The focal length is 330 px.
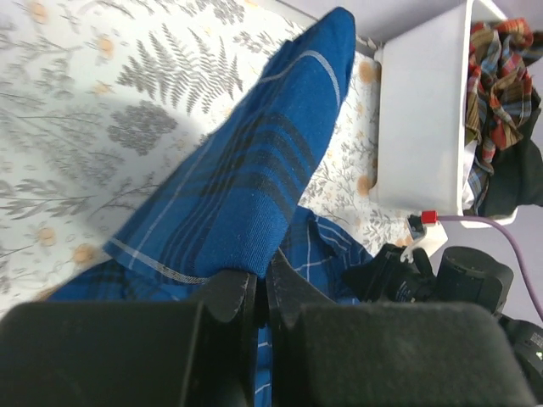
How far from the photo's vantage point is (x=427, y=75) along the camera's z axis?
0.50 meters

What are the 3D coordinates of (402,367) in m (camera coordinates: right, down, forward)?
(0.012, 0.014, 0.029)

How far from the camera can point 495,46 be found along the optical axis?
502 millimetres

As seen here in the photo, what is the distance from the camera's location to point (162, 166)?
0.37 metres

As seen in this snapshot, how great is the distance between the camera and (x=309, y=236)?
501 millimetres

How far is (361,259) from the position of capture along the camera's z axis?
22.16 inches

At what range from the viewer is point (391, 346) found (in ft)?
0.10

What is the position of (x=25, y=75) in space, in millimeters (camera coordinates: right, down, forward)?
(-212, -116, 291)

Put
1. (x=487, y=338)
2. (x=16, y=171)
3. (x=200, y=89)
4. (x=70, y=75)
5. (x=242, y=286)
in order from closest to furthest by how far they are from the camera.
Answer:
(x=487, y=338) < (x=242, y=286) < (x=16, y=171) < (x=70, y=75) < (x=200, y=89)

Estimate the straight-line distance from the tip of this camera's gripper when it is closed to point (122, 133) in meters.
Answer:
0.26

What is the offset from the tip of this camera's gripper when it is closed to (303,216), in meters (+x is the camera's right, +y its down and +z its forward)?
(0.058, -0.003, 0.339)

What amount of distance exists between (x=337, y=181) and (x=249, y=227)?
1.504ft

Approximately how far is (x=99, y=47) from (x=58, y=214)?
0.551ft

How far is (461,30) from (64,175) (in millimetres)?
534

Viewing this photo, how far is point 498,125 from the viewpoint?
448 millimetres

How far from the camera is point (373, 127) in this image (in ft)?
2.01

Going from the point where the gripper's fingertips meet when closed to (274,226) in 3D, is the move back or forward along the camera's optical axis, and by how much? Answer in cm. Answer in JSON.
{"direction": "back", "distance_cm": 2.6}

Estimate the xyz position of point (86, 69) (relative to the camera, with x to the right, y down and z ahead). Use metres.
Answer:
(-0.173, -0.134, 0.320)

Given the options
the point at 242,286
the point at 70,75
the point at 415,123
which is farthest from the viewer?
the point at 415,123

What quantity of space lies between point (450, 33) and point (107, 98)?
1.545 ft

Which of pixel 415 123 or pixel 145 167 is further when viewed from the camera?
pixel 415 123

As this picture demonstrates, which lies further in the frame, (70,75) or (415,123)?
(415,123)

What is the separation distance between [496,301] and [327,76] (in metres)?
0.34

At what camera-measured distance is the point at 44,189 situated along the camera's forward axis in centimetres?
30.4

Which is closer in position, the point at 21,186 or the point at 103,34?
the point at 21,186

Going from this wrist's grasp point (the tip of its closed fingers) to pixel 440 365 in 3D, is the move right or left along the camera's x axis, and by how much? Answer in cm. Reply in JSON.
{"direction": "right", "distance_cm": 1.7}

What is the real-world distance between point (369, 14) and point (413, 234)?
354 millimetres
